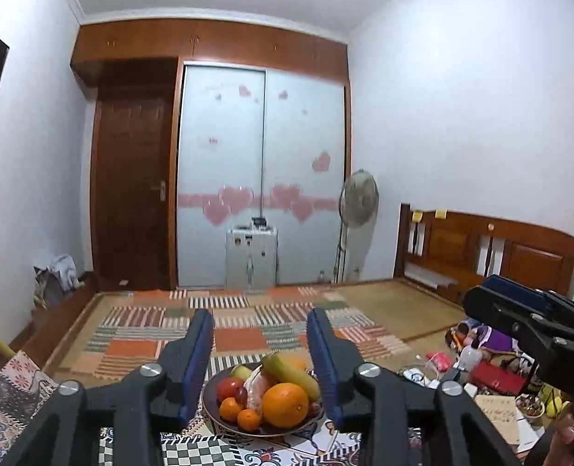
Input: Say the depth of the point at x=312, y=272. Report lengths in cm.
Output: 253.4 cm
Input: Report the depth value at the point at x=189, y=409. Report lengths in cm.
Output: 7.0 cm
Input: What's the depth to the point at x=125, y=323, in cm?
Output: 97.3 cm
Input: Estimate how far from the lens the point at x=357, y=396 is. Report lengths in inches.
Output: 2.6 in
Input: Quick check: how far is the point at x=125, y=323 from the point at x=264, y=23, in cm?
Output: 257.2 cm
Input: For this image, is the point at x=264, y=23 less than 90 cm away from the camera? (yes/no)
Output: no
